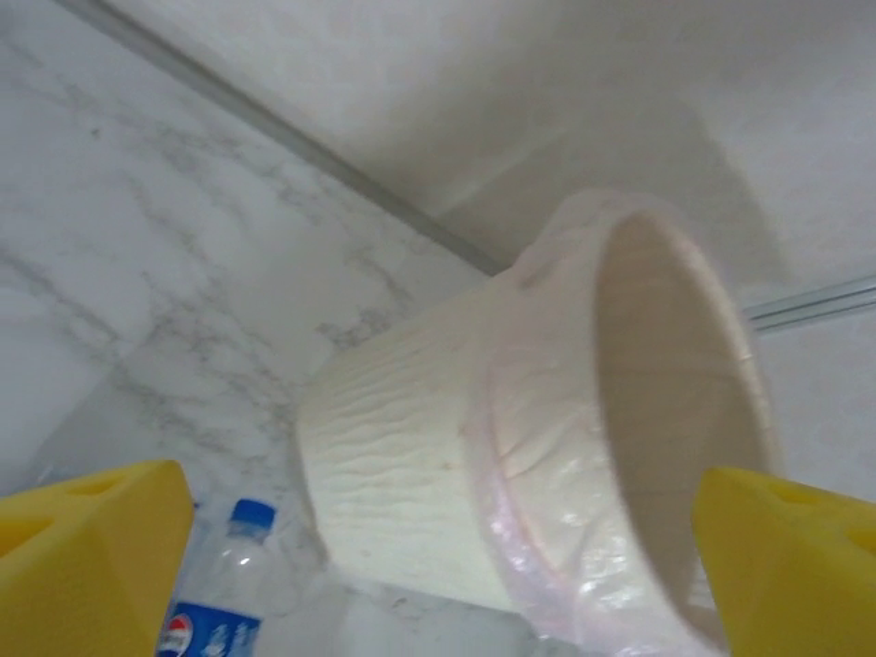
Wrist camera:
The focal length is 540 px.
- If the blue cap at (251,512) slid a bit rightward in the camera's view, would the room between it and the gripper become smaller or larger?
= smaller
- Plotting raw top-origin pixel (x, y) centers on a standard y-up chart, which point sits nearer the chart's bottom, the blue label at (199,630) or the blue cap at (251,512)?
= the blue cap
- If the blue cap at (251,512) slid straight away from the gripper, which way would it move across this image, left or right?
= left
